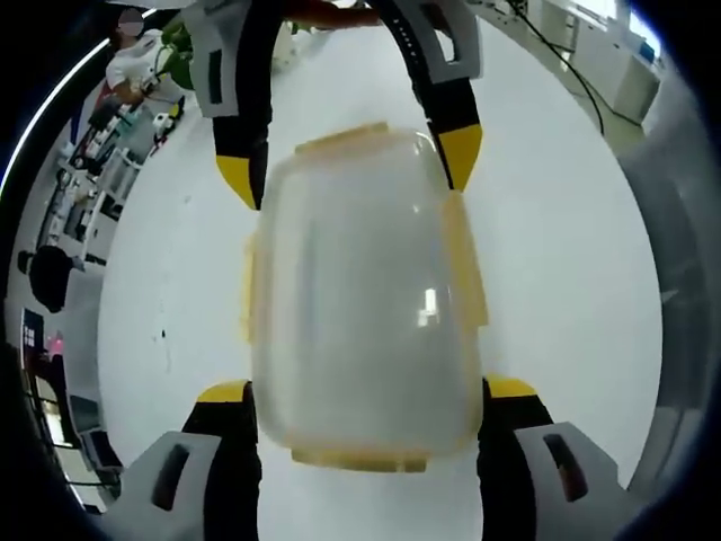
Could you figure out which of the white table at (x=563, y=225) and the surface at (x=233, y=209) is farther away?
The surface at (x=233, y=209), by depth.
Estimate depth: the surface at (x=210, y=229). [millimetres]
241 mm or so.
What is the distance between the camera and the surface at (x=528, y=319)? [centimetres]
13.6 cm, roughly.
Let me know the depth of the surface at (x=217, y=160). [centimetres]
About 9.7 cm.
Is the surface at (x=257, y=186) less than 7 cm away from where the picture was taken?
no
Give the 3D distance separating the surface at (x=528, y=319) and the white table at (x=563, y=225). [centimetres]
My estimate is 8.6 cm.
